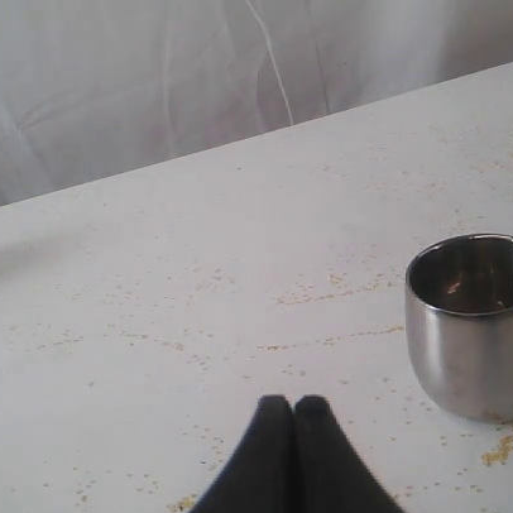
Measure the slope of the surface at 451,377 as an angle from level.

90 deg

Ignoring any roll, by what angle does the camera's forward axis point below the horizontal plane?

31 deg

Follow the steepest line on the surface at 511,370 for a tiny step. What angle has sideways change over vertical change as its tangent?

2 deg

